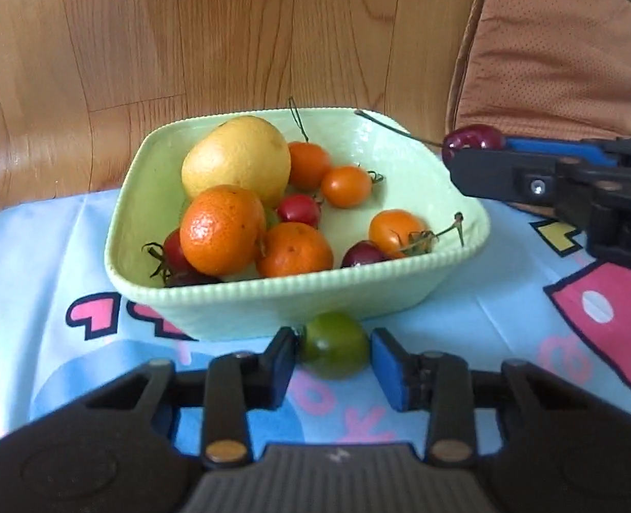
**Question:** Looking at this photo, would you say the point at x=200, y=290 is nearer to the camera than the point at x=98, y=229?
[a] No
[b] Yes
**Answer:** [b]

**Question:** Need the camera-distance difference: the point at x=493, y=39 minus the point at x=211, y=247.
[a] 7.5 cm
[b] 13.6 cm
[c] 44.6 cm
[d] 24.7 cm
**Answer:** [b]

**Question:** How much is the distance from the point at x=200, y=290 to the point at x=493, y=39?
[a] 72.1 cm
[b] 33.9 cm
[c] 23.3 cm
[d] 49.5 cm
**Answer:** [b]

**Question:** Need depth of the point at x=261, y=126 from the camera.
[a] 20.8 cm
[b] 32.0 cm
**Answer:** [a]

